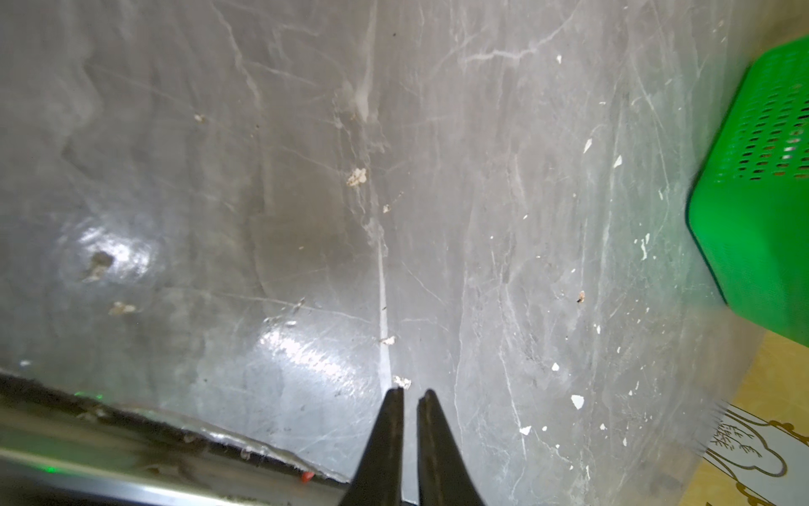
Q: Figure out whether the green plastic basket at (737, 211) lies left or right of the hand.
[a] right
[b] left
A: a
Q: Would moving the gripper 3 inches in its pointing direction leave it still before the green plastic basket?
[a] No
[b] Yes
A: b
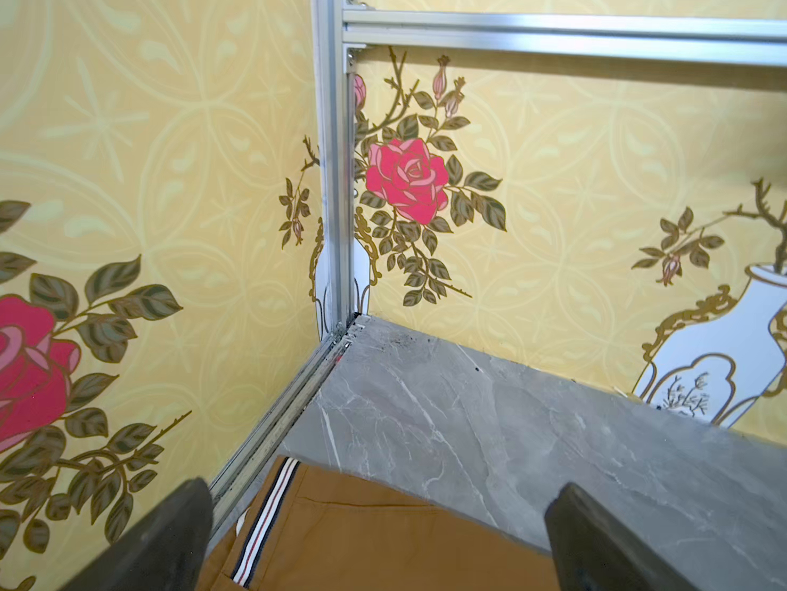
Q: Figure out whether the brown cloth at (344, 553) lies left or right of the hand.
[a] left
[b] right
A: a
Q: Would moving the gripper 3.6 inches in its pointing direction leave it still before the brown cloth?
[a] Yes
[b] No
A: a
